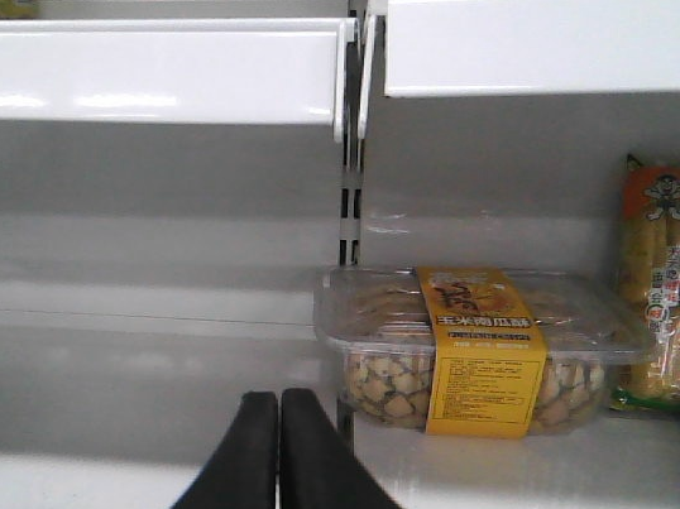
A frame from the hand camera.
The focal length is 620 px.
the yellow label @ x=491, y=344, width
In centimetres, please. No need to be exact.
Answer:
7
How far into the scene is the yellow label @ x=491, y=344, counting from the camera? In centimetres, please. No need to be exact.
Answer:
42
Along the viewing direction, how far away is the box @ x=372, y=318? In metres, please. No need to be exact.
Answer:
0.47
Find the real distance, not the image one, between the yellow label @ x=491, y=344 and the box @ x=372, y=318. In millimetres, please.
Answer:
89
